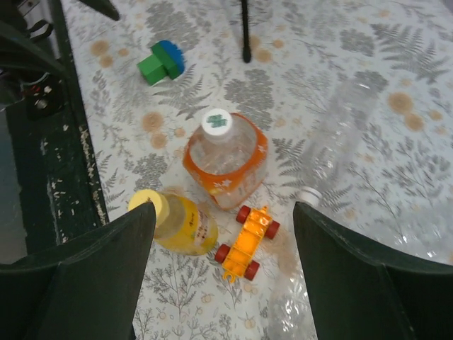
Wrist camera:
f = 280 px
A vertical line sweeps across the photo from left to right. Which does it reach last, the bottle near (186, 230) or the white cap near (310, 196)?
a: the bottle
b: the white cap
b
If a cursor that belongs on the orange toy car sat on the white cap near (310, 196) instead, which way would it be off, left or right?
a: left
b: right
b
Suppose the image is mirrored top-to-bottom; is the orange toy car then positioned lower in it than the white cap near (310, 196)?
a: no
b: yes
a
